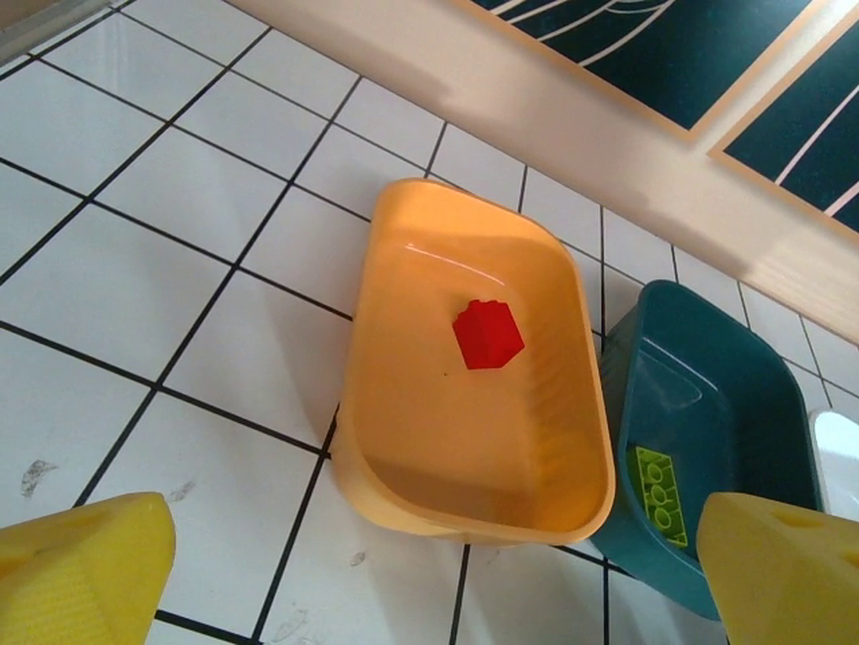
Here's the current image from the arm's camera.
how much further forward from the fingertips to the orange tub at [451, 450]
201 millimeters.
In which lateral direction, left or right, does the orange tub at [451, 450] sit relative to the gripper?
Right.
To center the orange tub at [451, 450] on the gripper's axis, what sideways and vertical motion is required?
Right by 13 millimeters, down by 151 millimeters.
